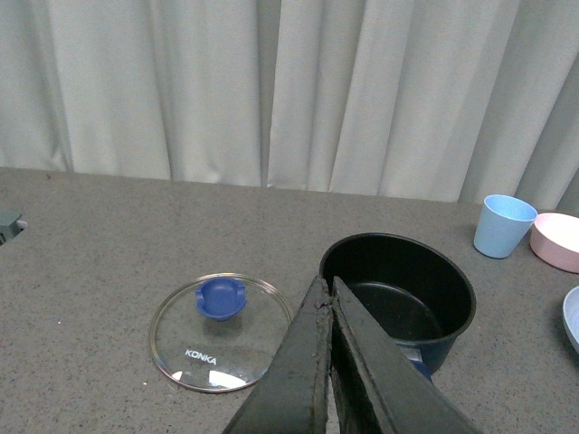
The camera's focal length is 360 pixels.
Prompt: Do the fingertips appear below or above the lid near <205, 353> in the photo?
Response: Above

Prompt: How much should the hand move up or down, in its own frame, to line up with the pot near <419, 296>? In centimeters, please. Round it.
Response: 25 cm down

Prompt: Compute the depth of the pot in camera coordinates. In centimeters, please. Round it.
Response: 48 cm

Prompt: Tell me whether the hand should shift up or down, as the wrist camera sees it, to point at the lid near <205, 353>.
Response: Down

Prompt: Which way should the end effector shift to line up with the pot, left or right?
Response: Right

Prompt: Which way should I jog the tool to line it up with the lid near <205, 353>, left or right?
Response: Left

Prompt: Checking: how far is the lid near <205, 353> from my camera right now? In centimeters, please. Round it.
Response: 40 cm

